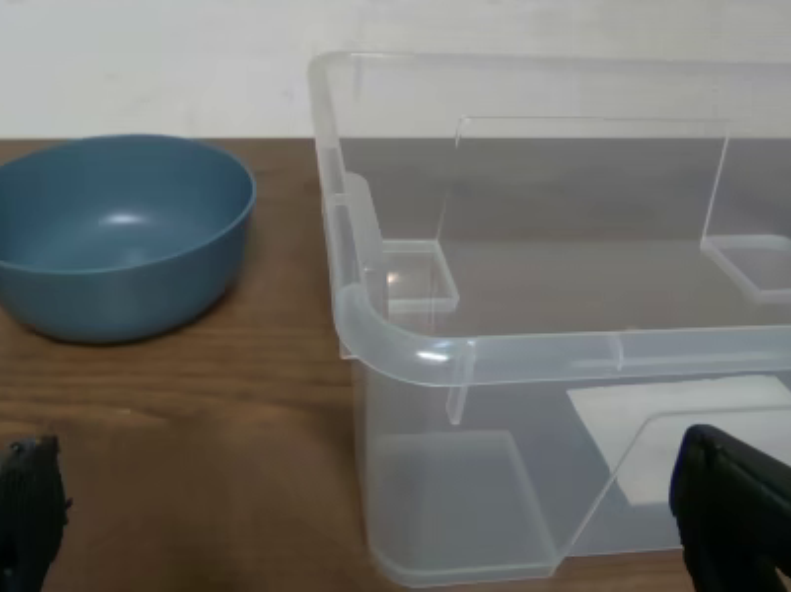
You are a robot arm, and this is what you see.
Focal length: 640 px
Q: How far is the blue bowl at pixel (99, 227) from where the fingertips are?
A: ~0.378 m
Q: How far is the container at pixel (655, 247) from where the fingertips are?
A: ~0.430 m
